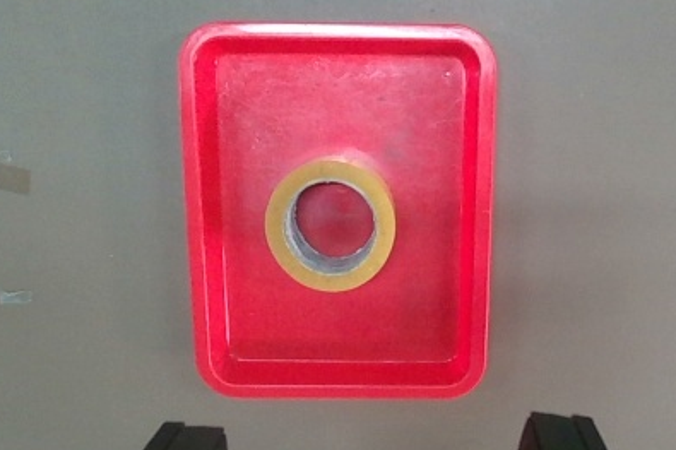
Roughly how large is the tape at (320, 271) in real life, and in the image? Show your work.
Physical size ≈ 11.4 cm
Edge pixels: (330, 158), (330, 291)
Size in pixels = 291 - 158 = 133 px
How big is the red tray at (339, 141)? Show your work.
Physical size ≈ 32.8 cm
Edge pixels: (338, 24), (338, 396)
Size in pixels = 396 - 24 = 372 px
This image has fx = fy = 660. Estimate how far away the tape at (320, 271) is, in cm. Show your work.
Depth = focal length · physical size / size in pixels = 660 · 11.4 / 133 = 56.6 cm
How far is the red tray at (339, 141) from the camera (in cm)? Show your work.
Depth = focal length · physical size / size in pixels = 660 · 32.8 / 372 = 58.2 cm
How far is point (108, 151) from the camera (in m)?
0.588
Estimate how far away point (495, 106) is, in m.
0.560
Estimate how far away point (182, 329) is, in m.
0.624
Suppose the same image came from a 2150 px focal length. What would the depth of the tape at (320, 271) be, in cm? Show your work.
Depth = focal length · physical size / size in pixels = 2150 · 11.4 / 133 = 184.3 cm
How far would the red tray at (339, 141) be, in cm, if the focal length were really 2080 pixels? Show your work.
Depth = focal length · physical size / size in pixels = 2080 · 32.8 / 372 = 183.4 cm
